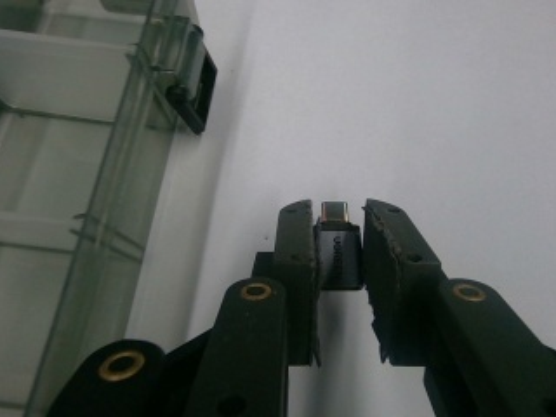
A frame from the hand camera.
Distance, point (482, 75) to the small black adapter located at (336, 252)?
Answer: 11.2 cm
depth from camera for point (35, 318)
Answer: 12.5 cm
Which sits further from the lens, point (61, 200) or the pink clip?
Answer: Not in this picture
